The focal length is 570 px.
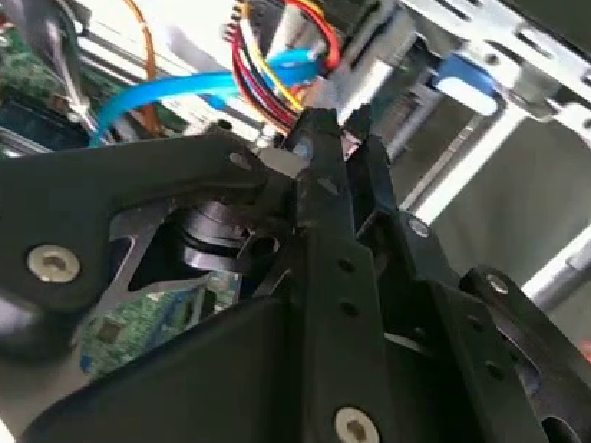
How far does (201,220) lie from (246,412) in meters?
0.05

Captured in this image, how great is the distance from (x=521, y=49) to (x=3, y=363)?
0.422 ft

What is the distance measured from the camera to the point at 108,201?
0.08m

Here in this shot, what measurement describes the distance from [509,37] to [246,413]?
112mm

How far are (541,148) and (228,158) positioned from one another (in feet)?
0.58

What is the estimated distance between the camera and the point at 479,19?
0.13 metres

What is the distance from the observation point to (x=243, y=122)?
328 mm

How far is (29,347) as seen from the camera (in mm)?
66

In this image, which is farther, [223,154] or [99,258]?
[223,154]

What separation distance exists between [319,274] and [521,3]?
85mm

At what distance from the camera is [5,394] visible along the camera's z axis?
63mm

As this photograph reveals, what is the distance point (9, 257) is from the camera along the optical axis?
0.07 meters

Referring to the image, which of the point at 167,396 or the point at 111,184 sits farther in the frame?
the point at 111,184

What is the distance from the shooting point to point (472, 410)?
0.252 feet

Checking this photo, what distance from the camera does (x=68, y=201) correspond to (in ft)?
0.26

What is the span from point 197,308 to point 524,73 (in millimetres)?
248

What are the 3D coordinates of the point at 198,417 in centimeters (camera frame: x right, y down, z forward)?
(-1.1, 2.2, 6.5)

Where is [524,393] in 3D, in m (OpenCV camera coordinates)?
(0.033, 0.025, 0.084)

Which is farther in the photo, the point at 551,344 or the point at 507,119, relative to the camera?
the point at 507,119

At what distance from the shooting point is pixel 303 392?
0.07 meters

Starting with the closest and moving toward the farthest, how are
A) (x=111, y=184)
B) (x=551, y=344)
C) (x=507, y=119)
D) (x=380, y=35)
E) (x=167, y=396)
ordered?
1. (x=167, y=396)
2. (x=111, y=184)
3. (x=551, y=344)
4. (x=507, y=119)
5. (x=380, y=35)

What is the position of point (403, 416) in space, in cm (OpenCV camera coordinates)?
(1.5, 2.6, 7.8)

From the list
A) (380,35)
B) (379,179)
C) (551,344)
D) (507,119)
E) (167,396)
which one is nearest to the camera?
(167,396)
